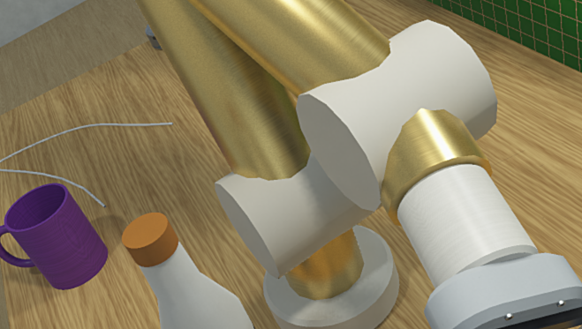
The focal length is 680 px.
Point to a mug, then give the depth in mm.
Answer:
(53, 239), 715 mm

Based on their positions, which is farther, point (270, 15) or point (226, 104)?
point (226, 104)

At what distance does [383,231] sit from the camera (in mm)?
679

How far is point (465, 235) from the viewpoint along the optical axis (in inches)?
14.90

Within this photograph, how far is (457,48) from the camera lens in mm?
440

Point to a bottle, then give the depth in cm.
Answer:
(196, 310), 43.6 cm

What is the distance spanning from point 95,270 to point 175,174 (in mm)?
166

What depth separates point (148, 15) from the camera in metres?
0.492

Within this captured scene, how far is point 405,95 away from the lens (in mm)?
426

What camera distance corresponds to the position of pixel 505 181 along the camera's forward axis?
2.234 ft

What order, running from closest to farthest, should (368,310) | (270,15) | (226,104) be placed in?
(270,15) → (226,104) → (368,310)

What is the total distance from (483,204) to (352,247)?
0.206m

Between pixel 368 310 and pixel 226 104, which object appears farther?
pixel 368 310

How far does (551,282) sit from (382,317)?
0.242m

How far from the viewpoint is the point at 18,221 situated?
2.463 ft

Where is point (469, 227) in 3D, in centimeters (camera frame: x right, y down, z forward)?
(9.9, 3.5, 38.0)

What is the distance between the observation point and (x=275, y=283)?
620mm

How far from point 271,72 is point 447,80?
0.118 metres

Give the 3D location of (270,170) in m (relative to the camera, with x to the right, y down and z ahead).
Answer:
(-0.015, 0.005, 0.518)
